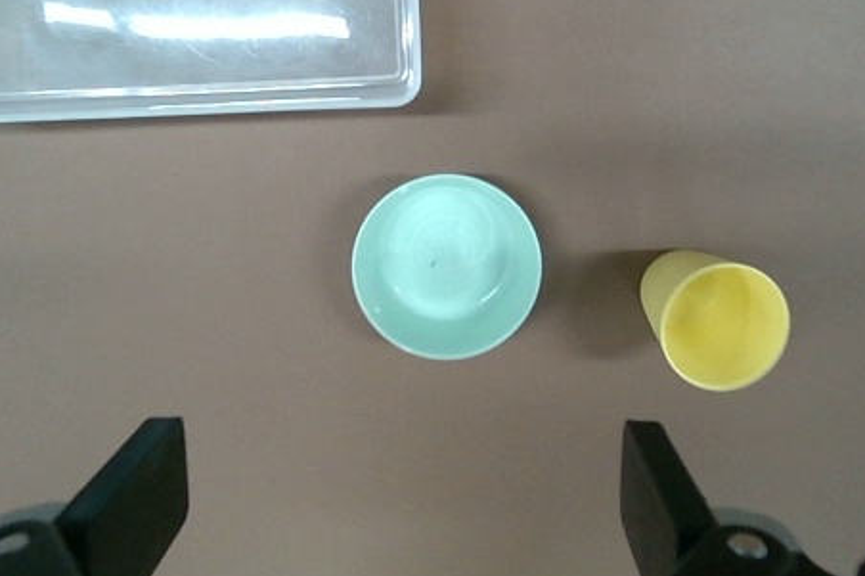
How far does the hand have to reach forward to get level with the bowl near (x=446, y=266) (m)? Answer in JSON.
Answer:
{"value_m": 0.347}
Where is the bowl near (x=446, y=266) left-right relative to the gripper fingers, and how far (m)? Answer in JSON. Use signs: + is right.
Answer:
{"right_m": 0.007}
